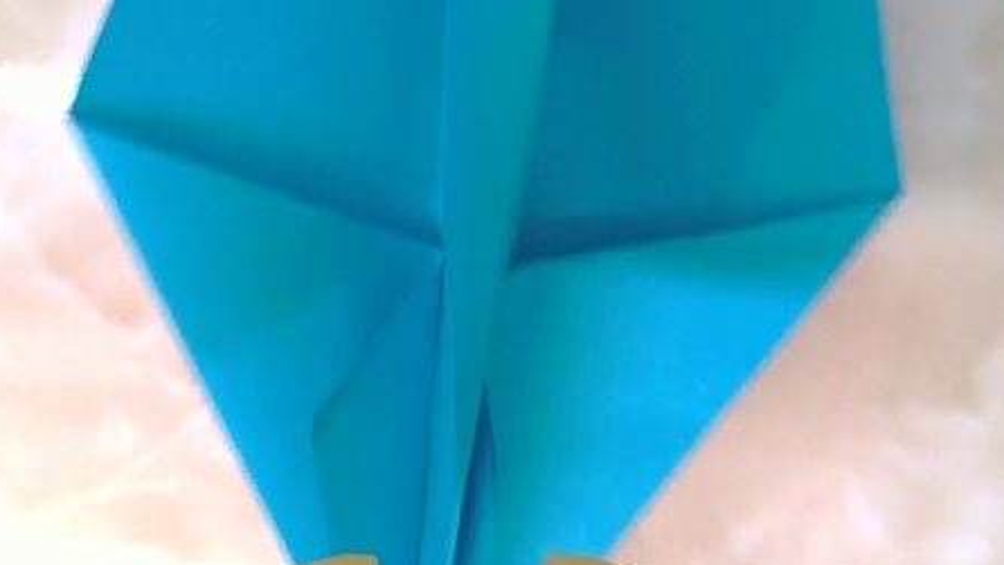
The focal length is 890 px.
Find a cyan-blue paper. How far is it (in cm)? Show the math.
Position in the image: (480, 111)
Endpoints: (146, 269), (897, 175)
Size in the image = √((897 - 146)² + (269 - 175)²) = 757 px
Real size ≈ 10.6 cm
Distance from the camera = focal length · real size / size in the image = 890 · 10.6 / 757 = 12.5 cm
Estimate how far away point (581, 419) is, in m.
0.129
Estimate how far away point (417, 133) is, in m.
0.122
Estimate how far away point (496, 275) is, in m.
0.124
